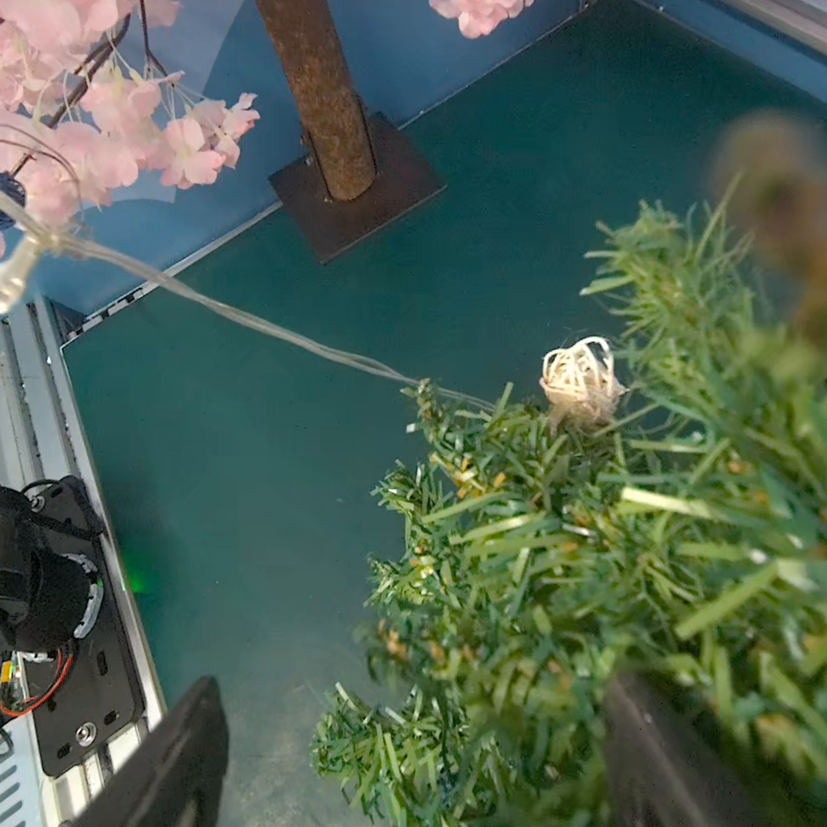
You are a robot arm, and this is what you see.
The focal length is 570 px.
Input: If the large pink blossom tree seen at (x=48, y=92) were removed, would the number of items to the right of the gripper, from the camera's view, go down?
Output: no
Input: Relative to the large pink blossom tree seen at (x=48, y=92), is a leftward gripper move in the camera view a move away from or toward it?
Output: toward
